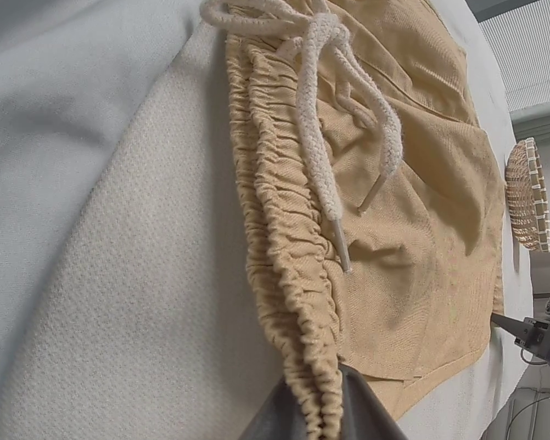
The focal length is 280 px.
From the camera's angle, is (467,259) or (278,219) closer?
(278,219)

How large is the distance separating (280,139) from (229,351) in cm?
7.6

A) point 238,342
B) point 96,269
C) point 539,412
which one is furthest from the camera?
point 539,412

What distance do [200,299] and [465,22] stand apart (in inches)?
37.84

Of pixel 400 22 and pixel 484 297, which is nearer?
pixel 400 22

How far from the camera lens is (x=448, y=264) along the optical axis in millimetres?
215

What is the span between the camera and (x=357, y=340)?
11.6 cm

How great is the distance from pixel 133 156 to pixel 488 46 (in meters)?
1.557

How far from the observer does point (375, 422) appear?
58 millimetres

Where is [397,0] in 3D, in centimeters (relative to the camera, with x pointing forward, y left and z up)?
(13.9, -7.2, 13.9)

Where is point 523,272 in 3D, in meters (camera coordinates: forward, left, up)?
(0.575, -0.658, -0.143)

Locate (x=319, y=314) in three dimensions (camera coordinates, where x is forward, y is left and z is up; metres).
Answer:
(0.082, -0.013, -0.028)

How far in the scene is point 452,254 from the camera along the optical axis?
0.220 m

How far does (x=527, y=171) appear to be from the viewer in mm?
433

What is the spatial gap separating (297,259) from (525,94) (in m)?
2.037

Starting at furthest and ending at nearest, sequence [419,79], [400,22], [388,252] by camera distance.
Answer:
[419,79], [400,22], [388,252]

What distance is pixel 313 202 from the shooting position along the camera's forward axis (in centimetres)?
9.3

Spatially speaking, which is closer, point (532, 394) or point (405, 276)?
point (405, 276)

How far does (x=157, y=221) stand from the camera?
8.9 cm

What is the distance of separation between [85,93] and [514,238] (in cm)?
73.1

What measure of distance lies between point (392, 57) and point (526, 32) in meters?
1.585

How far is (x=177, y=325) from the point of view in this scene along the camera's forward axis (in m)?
0.088

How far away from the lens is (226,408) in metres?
0.092
